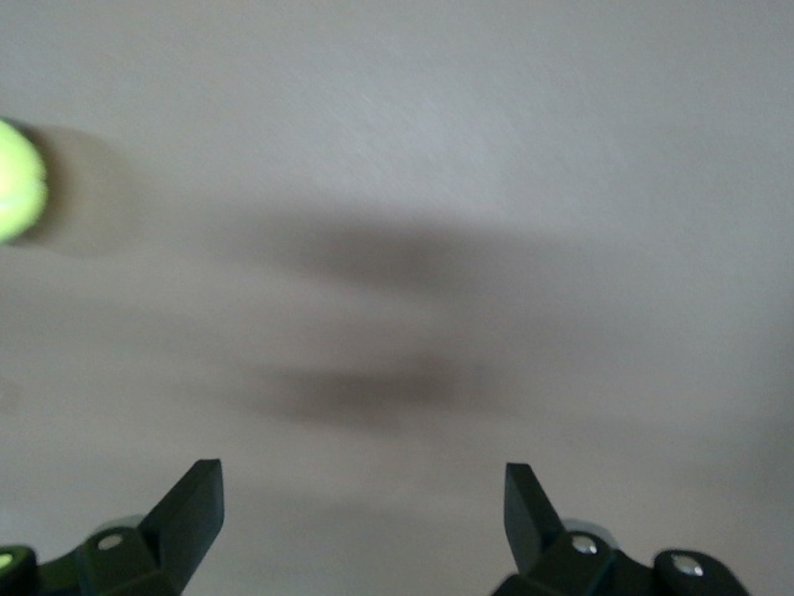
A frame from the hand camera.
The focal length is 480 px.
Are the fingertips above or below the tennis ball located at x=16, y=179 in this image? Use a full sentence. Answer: The fingertips appear below the tennis ball located at x=16, y=179 in the image.
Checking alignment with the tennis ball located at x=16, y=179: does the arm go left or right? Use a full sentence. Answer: To bring the tool in line with the tennis ball located at x=16, y=179, nudge it left.
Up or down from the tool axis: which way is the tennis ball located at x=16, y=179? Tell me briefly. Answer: It's up in the gripper's frame.
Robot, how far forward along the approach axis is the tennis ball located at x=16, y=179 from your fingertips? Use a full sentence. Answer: For the fingertips to be even with the tennis ball located at x=16, y=179, the arm must advance 88mm.
